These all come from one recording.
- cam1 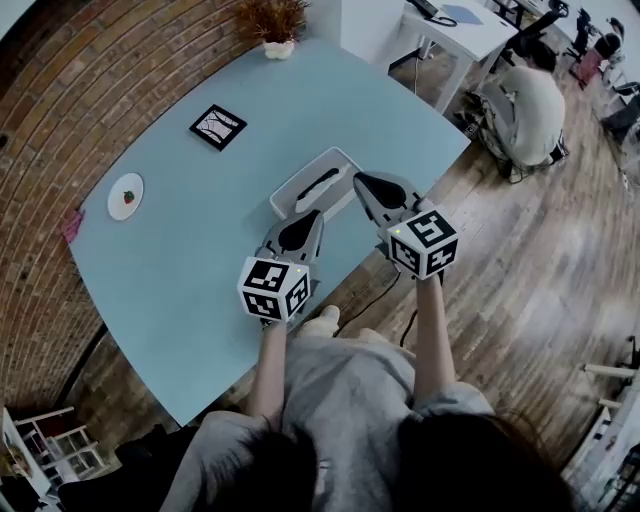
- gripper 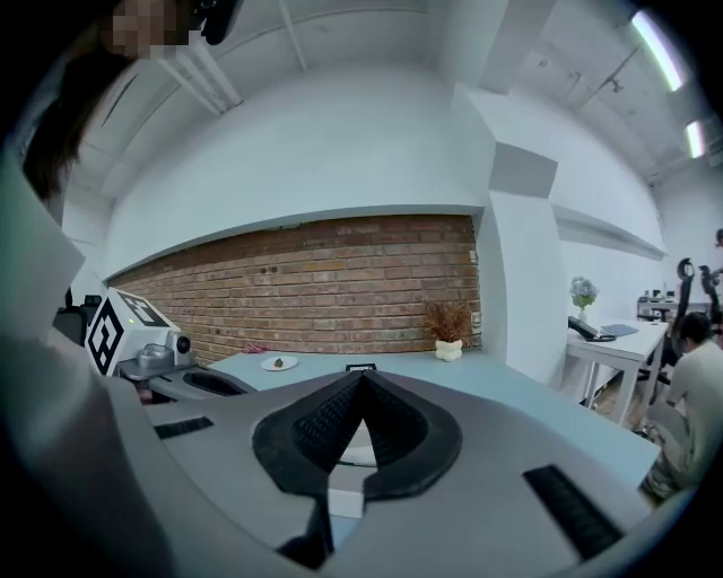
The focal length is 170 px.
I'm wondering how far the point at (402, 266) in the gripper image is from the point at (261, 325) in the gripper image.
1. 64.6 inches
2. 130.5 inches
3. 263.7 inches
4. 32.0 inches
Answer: 4
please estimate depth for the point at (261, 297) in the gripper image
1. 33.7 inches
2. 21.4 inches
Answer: 1
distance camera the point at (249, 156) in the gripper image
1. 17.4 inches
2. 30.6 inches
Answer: 2
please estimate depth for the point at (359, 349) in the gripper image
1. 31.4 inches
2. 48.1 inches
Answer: 1
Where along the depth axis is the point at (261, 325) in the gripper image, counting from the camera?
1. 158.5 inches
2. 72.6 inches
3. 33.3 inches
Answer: 3
